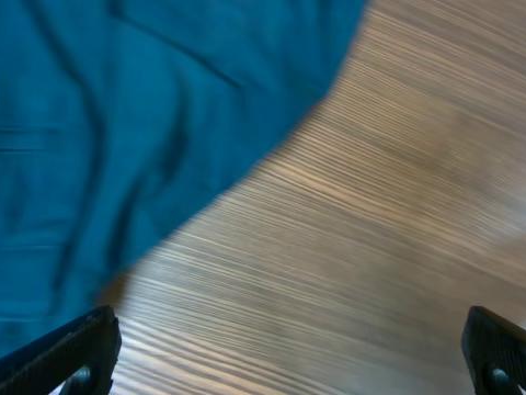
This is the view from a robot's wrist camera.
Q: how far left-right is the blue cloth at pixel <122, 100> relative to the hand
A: Left 10.2 cm
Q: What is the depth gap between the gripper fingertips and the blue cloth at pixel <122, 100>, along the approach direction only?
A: 14.4 cm
